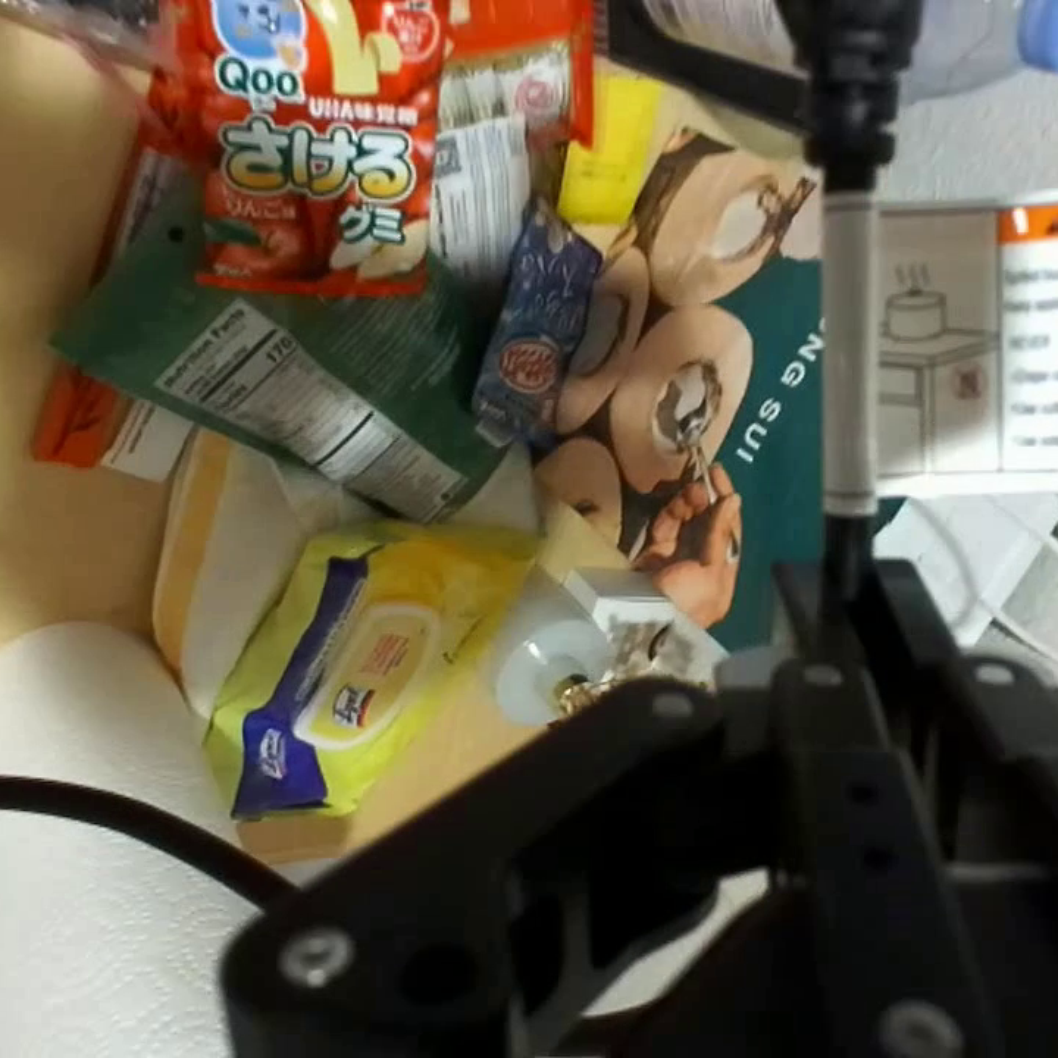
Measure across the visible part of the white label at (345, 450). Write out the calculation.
Physical span: about 15.0 cm
Edges: (196, 339), (433, 516)
Apparent span = sqrt((433 - 196)^2 + (516 - 339)^2) = 296 px
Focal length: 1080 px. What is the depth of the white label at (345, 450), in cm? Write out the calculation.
Depth = focal length * physical span / apparent span = 1080 * 15.0 / 296 = 54.7 cm
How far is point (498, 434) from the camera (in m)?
0.581
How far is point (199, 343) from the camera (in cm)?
50.0
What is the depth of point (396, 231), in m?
0.491
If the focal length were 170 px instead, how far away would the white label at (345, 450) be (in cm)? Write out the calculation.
Depth = focal length * physical span / apparent span = 170 * 15.0 / 296 = 8.6 cm
